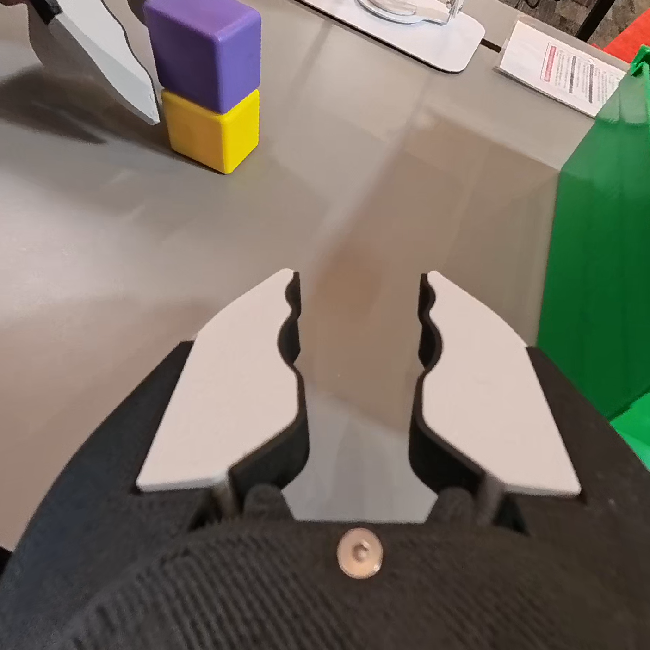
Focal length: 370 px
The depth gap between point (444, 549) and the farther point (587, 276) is thirteen centimetres.
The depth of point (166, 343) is nineteen centimetres.
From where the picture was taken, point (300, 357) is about twenty centimetres away.
